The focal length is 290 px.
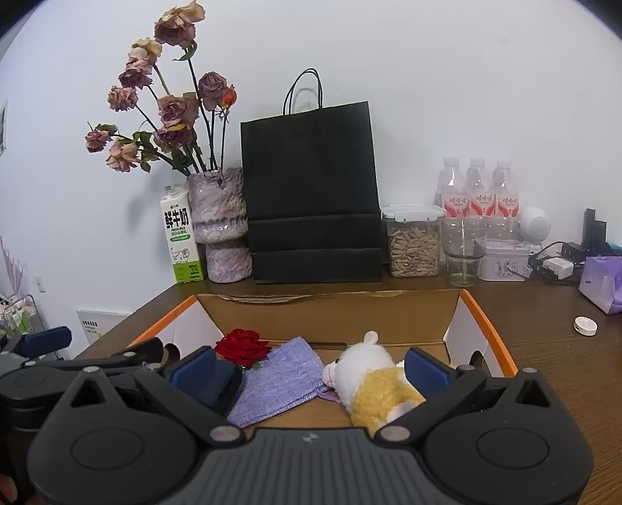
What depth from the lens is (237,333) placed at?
0.33 meters

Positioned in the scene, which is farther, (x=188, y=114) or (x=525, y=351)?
(x=188, y=114)

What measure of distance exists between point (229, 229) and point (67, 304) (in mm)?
1120

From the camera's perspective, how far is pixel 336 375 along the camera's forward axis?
246mm

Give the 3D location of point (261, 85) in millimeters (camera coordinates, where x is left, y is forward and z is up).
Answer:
(116, 550, 450)

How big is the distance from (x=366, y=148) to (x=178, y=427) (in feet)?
1.63

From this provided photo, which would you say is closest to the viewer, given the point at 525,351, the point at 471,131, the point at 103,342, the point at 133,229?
the point at 525,351

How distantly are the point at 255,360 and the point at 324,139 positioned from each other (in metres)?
0.39

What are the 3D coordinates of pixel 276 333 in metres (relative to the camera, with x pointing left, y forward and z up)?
(0.044, 0.358, -0.067)

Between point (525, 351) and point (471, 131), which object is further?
point (471, 131)

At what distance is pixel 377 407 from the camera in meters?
0.18

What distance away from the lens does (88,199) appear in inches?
30.35

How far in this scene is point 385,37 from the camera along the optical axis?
45.3cm

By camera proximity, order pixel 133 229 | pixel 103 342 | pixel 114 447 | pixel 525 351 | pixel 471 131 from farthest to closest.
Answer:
pixel 133 229
pixel 471 131
pixel 103 342
pixel 525 351
pixel 114 447

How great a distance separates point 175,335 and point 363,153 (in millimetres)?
408

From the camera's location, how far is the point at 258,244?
570mm

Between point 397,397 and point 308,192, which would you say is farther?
point 308,192

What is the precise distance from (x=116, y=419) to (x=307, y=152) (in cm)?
51.7

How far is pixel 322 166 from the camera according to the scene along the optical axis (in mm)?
494

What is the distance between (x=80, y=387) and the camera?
6.2cm

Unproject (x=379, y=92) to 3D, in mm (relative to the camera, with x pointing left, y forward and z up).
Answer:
(-143, 511, 401)

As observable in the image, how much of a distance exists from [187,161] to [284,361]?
0.47m

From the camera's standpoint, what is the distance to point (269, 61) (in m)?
0.52
